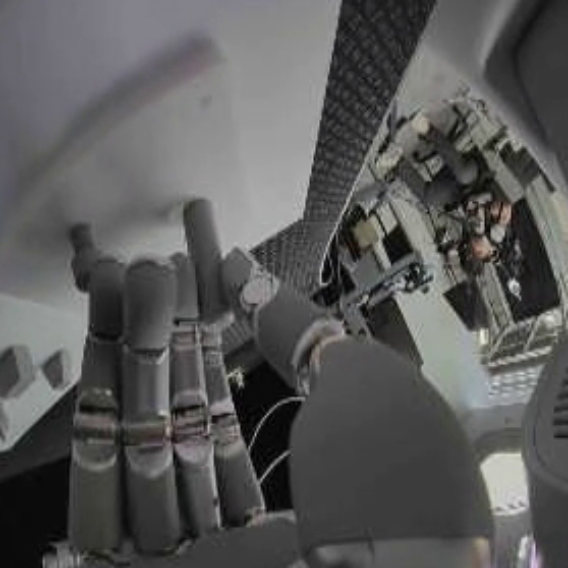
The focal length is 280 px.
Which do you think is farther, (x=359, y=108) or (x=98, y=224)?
(x=359, y=108)

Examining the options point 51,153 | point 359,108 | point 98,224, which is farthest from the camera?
point 359,108

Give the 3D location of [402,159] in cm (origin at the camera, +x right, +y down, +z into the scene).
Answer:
(101.9, -90.4, 225.9)

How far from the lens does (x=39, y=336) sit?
0.124m

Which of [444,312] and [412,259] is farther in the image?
[444,312]

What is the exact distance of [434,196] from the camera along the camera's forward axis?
87.06 inches

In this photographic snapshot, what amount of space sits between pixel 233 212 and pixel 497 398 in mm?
4162

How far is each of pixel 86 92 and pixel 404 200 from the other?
331.5 cm

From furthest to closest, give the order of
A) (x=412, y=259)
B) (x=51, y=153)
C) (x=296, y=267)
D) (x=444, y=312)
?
(x=444, y=312) → (x=412, y=259) → (x=296, y=267) → (x=51, y=153)

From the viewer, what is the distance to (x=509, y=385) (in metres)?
2.696

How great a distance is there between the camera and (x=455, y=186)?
2.204 m

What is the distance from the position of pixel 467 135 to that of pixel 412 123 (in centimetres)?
79.3

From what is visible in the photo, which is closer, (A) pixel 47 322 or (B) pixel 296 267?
(A) pixel 47 322

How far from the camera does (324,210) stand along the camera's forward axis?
0.936ft

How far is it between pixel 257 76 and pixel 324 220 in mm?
218

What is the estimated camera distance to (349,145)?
0.200m

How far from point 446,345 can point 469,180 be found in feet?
5.914

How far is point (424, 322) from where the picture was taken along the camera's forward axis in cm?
325.0

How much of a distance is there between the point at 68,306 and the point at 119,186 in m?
0.075

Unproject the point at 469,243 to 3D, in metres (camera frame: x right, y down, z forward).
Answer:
(1.883, -0.420, 2.492)

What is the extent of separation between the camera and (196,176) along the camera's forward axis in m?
0.126

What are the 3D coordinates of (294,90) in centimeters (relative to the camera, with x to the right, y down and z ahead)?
(0.5, -7.3, 12.0)

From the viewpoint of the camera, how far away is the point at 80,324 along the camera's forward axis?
0.150 meters
